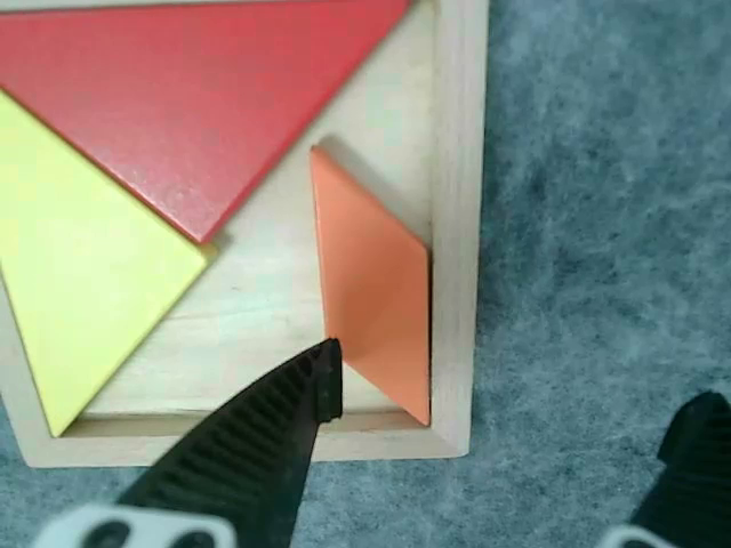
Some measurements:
point x=105, y=27 vs point x=554, y=359, which is further away

point x=554, y=359

From where this photo was taken, how far away is point x=523, y=480? Measure in m. Digits only.

0.155

By what amount is point x=460, y=408 deeper than point x=594, y=46? Measure in m. Digits only.

0.026

Depth check: which is nearer the camera, point x=33, y=483 or point x=402, y=267?

point x=402, y=267

